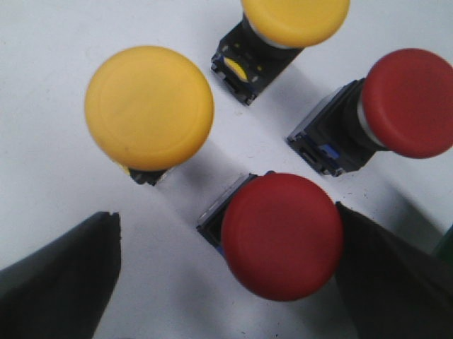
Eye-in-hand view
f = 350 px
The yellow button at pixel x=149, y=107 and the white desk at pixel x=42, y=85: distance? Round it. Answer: About 10 centimetres
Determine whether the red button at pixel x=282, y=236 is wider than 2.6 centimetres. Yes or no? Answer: Yes
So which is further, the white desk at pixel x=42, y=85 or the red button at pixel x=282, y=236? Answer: The white desk
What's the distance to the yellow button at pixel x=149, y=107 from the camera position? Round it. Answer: About 10 centimetres
